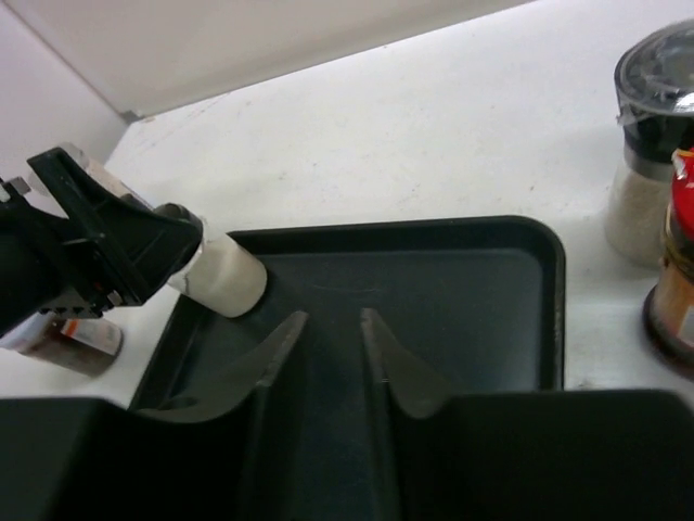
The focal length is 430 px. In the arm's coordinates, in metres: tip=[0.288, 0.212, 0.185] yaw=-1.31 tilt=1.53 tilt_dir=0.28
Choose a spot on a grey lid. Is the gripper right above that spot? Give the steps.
Grey lid: pixel (654, 73)
Where the gripper would land: (455, 438)
Gap right in the picture ≈ 0.144 m
Gap up in the picture ≈ 0.110 m
Picture right, in the arm's axes = (cos(yaw), sin(yaw)) = (cos(-1.31), sin(-1.31)) = (0.258, -0.966)
Picture up, in the arm's axes = (-sin(yaw), cos(yaw)) = (0.966, 0.258)
Move = gap right * picture right + gap up * picture up = 0.144 * (0.258, -0.966) + 0.110 * (0.966, 0.258) = (0.143, -0.111) m
New position = tip + move = (0.288, 0.212) + (0.143, -0.111) = (0.431, 0.101) m
Length of the move = sqrt(0.143^2 + (-0.111)^2) = 0.181 m
Lined up (within 0.02 m)? 0.181 >= 0.02, so no
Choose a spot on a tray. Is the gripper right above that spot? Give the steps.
Tray: pixel (466, 290)
Where the gripper would land: (455, 438)
Gap right in the picture ≈ 0.026 m
Gap up in the picture ≈ 0.103 m
Picture right, in the arm's axes = (cos(yaw), sin(yaw)) = (cos(-1.31), sin(-1.31)) = (0.258, -0.966)
Picture up, in the arm's axes = (-sin(yaw), cos(yaw)) = (0.966, 0.258)
Move = gap right * picture right + gap up * picture up = 0.026 * (0.258, -0.966) + 0.103 * (0.966, 0.258) = (0.106, 0.001) m
New position = tip + move = (0.288, 0.212) + (0.106, 0.001) = (0.394, 0.213) m
Length of the move = sqrt(0.106^2 + 0.001^2) = 0.106 m
Lined up (within 0.02 m)? 0.106 >= 0.02, so no
